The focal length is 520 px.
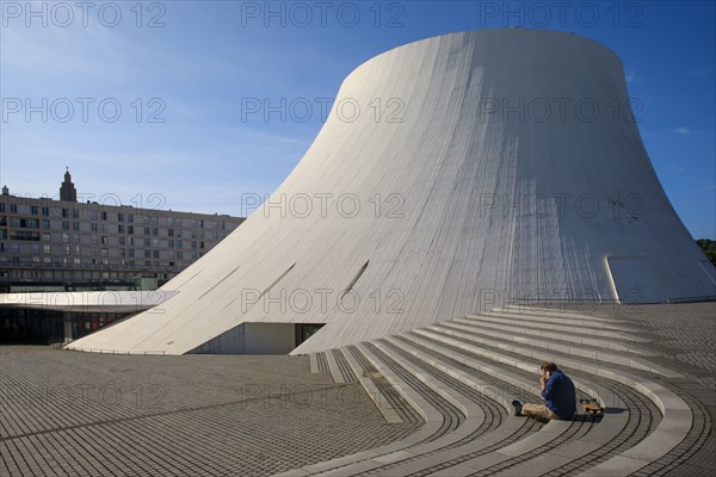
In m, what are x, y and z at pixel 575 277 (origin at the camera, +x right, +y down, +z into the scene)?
(5.72, 1.02, 13.55)

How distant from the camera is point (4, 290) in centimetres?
3541

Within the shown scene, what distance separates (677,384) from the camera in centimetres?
543

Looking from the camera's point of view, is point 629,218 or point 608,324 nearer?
point 608,324

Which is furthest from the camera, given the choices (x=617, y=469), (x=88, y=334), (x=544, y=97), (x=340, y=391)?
(x=88, y=334)

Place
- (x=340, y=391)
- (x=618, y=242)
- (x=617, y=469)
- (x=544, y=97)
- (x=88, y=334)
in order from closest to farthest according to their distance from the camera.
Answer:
(x=617, y=469) → (x=340, y=391) → (x=618, y=242) → (x=544, y=97) → (x=88, y=334)

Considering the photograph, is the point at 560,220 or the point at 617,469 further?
the point at 560,220

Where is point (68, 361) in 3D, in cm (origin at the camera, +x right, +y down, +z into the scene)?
(-777, 331, 1385)

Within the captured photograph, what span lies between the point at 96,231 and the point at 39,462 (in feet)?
165

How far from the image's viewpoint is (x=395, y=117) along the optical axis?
19.0 m

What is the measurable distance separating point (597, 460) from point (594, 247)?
11.7 m

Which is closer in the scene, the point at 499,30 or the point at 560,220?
the point at 560,220

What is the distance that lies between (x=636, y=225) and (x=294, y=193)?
11521 mm

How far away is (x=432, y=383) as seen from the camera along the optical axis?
23.5 feet

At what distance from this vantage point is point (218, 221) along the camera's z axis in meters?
60.2

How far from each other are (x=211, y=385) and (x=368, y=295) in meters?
6.15

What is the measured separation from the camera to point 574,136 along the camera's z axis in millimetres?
17047

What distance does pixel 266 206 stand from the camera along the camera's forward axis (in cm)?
2058

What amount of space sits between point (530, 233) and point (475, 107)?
5320mm

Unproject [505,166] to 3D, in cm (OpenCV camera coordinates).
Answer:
(462, -226, 1617)

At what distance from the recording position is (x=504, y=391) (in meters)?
6.24

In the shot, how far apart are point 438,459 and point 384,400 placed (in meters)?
2.82

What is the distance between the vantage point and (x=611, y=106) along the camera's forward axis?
723 inches
